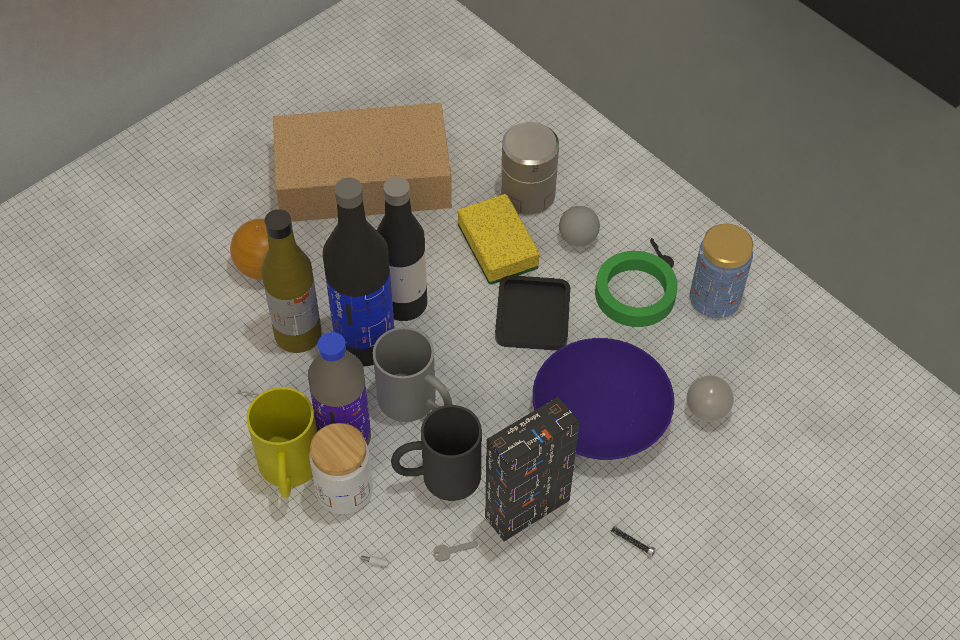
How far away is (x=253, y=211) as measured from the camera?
1922mm

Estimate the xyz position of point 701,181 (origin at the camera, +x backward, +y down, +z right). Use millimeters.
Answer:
(-2844, -275, 440)

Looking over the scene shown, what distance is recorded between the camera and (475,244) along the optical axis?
6.080 ft

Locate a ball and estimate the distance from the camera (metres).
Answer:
(579, 226), 1.850 metres

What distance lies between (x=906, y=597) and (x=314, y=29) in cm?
115.3

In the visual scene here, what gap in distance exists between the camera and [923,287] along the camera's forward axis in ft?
8.861

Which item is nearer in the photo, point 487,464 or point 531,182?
point 487,464

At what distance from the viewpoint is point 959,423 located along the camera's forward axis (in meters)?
1.742

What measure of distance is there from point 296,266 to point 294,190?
0.219 metres

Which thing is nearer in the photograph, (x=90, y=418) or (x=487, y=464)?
(x=487, y=464)

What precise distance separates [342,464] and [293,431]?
0.522 ft

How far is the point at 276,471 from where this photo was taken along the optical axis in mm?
1657

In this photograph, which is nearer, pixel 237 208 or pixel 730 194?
pixel 237 208

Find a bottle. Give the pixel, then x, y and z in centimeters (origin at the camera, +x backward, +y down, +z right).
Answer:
[338, 386], at (-158.7, 7.4, -15.7)

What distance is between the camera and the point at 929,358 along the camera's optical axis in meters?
2.611

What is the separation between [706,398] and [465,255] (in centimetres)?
38.5

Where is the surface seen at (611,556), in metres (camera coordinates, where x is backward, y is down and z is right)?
(-1.640, 0.271, 0.151)

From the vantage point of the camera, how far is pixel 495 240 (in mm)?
1853

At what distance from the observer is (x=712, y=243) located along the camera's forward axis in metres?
1.742
